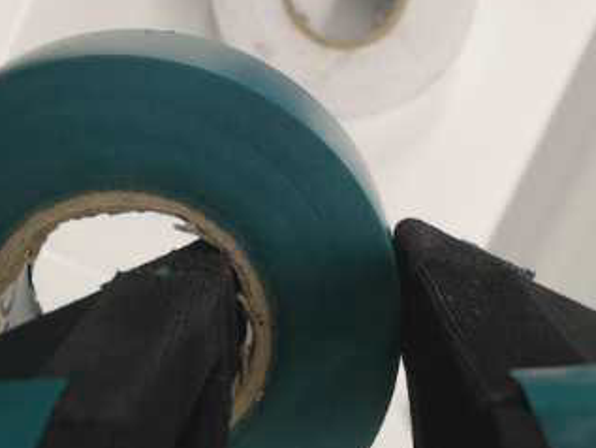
Find the teal tape and give the pixel.
x=102, y=241
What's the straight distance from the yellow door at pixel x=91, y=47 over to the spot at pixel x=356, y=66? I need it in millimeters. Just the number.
No yellow door visible
how far is it the spot at pixel x=442, y=115 to the spot at pixel x=448, y=183
I need it in millimeters. Just the number.
21
